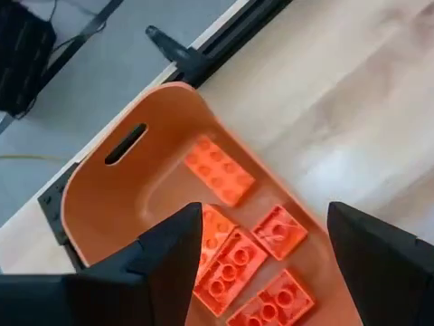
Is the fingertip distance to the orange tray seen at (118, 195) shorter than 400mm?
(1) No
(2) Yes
2
